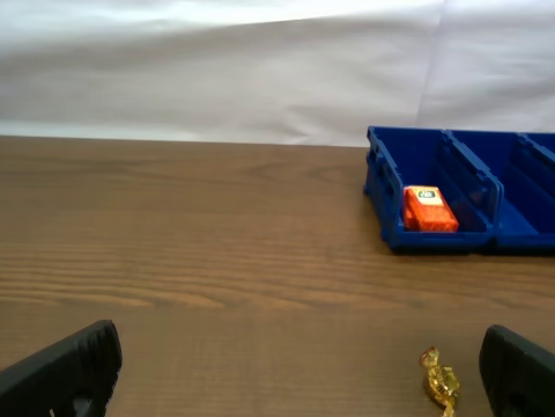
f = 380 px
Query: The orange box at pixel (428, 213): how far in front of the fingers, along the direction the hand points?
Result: 270 mm
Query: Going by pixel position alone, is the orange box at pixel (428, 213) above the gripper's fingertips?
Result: Yes
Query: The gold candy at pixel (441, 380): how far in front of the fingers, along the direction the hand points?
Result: 112 mm
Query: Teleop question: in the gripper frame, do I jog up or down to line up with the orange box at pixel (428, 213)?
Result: Down
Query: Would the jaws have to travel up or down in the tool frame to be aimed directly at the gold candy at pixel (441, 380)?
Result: Down
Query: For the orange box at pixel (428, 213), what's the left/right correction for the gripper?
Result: Right: 118 mm
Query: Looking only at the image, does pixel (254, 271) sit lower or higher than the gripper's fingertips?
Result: Higher
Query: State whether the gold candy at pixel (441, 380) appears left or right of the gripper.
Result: Right
